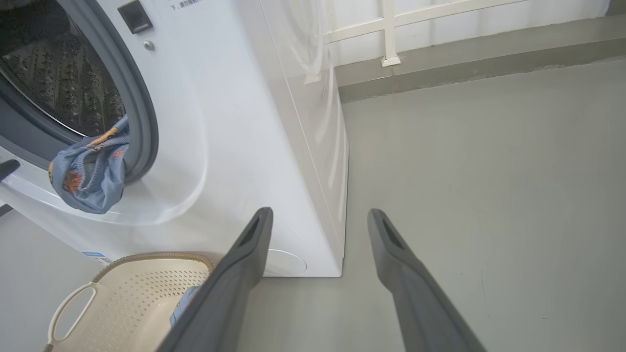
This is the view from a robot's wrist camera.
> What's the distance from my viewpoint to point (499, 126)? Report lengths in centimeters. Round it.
About 61 centimeters from the camera.
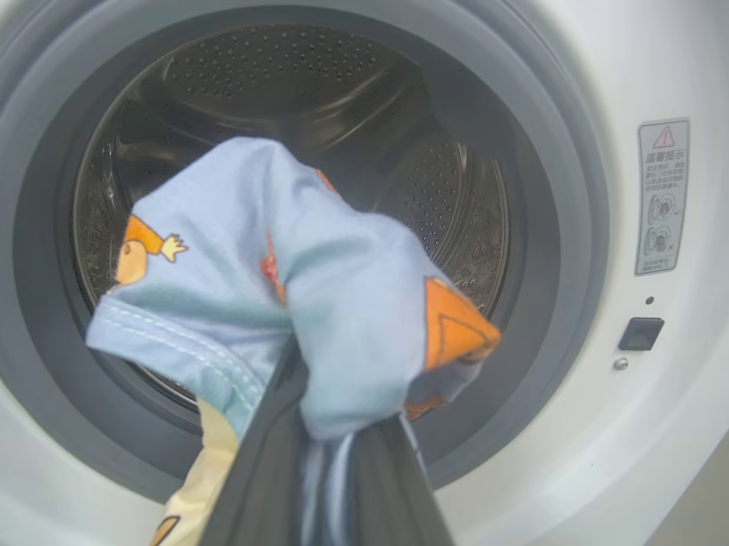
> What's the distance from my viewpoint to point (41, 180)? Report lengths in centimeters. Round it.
About 15 centimeters from the camera.
